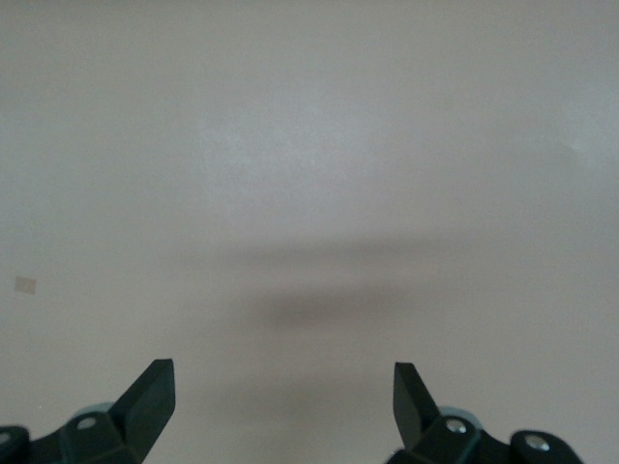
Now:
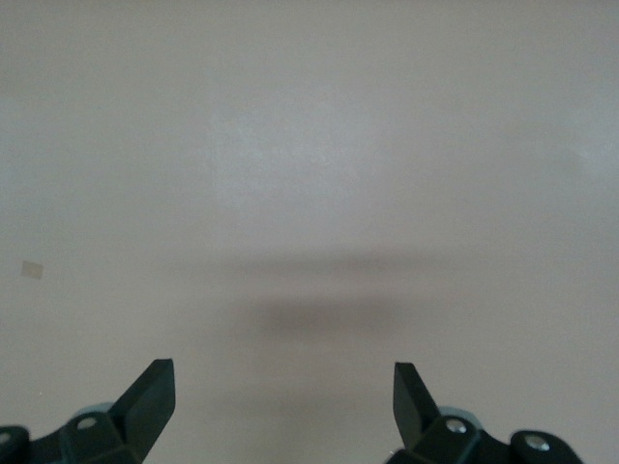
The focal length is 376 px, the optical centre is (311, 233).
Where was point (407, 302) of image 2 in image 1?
[403, 303]
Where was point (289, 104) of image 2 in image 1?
[277, 109]
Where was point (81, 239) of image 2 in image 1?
[73, 252]
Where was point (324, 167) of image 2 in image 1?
[314, 171]
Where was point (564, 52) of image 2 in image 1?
[554, 45]
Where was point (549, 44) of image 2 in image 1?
[539, 38]
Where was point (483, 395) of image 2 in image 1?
[482, 393]
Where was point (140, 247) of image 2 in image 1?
[133, 258]
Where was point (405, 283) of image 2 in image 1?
[400, 284]
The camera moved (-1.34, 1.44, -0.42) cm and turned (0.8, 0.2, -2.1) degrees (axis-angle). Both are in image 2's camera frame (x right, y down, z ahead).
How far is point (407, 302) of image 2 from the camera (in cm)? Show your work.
Match in image 1: (403, 303)
Lens distortion: small
With the camera's turn undone = (403, 303) rotated by (-0.8, -0.2, 2.1) degrees = (399, 312)
Shift in y = 312 - 302 = 10 px
Pixels from centre = 312 - 233 = 79 px
Depth = (focal length × move down - pixels from centre × move ahead) / shift = (376 × 1.44 - 79 × (-0.42)) / 10 = (541.44 - (-33.18)) / 10 = 574.62 / 10 = 57.5 cm
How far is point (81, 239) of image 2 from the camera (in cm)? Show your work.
Match in image 1: (73, 252)
Lens distortion: small
With the camera's turn undone = (73, 252) rotated by (-0.8, -0.2, 2.1) degrees = (70, 249)
Shift in x = 70 - 81 = -11 px
Pixels from centre = 70 - 311 = -241 px
Depth = (focal length × move right - pixels from centre × move ahead) / shift = (376 × (-1.34) - (-241) × (-0.42)) / (-11) = (-503.84 - 101.22) / (-11) = -605.06 / (-11) = 55.0 cm
